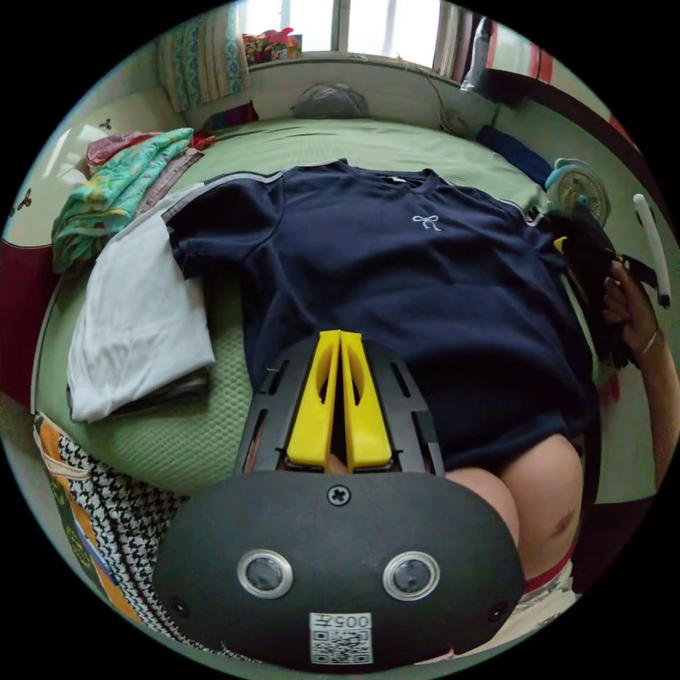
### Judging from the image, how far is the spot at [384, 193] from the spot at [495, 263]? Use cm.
21.9 centimeters

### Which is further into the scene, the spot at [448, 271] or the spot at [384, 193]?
the spot at [384, 193]

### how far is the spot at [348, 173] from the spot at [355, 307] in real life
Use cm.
28.9 centimeters

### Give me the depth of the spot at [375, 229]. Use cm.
24.5 centimeters

